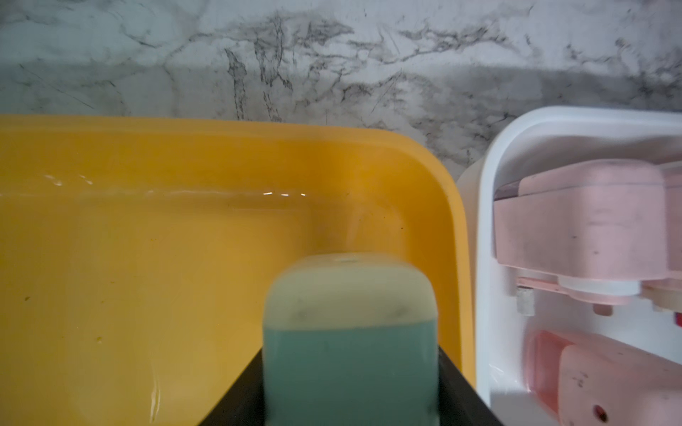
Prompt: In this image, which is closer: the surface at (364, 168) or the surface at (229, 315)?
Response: the surface at (364, 168)

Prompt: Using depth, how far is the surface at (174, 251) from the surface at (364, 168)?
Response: 15.2 centimeters

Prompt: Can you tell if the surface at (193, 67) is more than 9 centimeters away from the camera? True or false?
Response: true

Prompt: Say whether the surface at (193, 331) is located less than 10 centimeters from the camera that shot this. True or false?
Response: false

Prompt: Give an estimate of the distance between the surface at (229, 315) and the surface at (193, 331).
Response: 2.8 centimeters

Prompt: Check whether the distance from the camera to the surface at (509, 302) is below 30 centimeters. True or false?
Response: true

